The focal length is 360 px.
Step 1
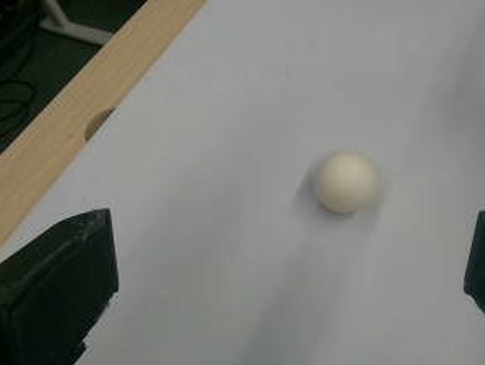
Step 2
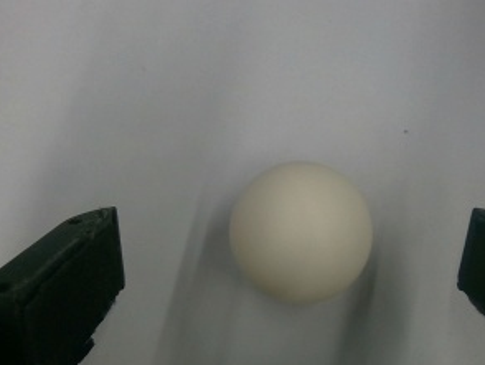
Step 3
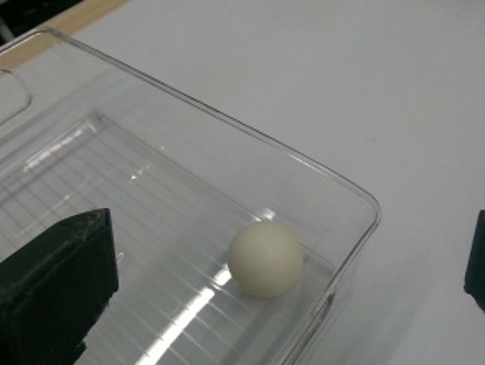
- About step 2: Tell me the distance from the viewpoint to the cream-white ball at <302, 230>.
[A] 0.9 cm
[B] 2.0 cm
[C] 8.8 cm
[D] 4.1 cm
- C
